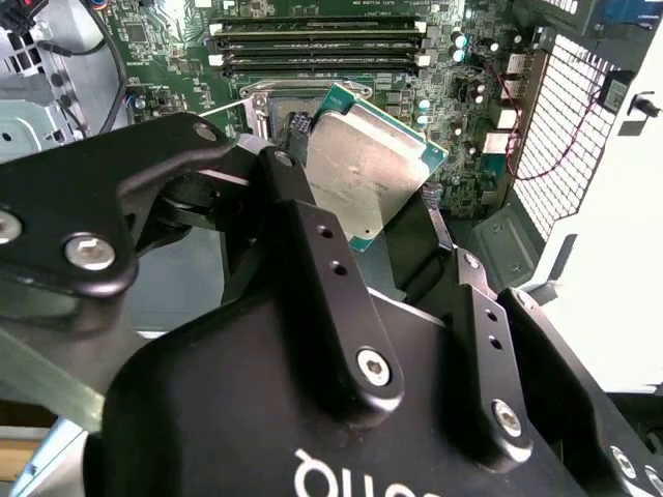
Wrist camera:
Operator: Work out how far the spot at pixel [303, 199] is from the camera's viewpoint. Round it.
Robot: The camera is 10 cm from the spot at pixel [303, 199].
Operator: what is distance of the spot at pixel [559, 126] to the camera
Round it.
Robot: The depth is 24 cm.
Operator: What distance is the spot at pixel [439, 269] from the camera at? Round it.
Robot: Roughly 13 cm from the viewpoint.
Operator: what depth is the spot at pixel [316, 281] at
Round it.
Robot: Looks like 8 cm.
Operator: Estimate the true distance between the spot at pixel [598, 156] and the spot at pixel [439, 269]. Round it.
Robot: Around 12 cm, point to point.
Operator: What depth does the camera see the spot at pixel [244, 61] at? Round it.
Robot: Approximately 30 cm.
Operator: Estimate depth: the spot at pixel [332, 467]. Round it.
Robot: 6 cm, roughly.
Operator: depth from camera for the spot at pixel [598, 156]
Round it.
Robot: Approximately 19 cm.
